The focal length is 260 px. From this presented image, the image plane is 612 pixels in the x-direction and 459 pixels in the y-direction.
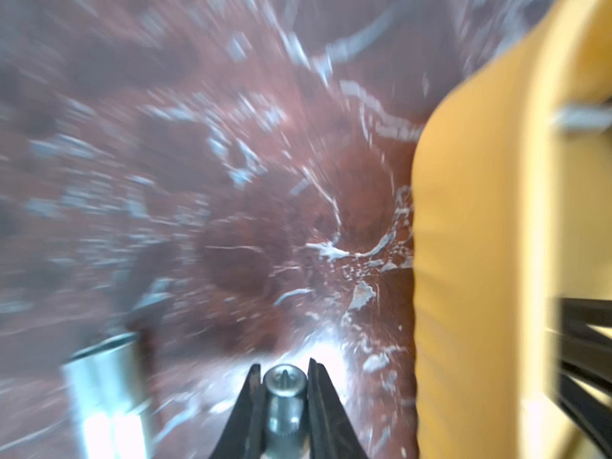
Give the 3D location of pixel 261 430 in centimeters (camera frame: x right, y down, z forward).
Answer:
(-1.2, 5.2, 7.0)

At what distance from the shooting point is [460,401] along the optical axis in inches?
3.39

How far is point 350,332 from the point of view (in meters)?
0.123

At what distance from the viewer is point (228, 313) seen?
112mm

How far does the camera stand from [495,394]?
6.9cm

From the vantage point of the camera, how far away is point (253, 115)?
0.108 m

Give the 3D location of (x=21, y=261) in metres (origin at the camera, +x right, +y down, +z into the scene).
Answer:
(-0.116, 0.012, 0.095)

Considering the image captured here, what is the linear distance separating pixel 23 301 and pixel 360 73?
168mm

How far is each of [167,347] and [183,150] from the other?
0.262 feet

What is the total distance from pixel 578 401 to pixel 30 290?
0.220m

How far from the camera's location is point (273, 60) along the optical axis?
0.108 meters

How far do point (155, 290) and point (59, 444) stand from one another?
7.5 centimetres

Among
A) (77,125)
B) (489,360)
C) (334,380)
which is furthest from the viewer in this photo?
(334,380)

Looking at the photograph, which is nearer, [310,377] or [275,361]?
[310,377]

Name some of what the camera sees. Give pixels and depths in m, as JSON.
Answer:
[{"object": "larger socket", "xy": [106, 389], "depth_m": 0.093}, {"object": "small socket", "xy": [284, 383], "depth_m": 0.085}]

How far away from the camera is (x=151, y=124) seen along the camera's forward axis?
10.1 centimetres

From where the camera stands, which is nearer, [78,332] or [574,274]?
[78,332]

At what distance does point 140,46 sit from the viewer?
98 mm
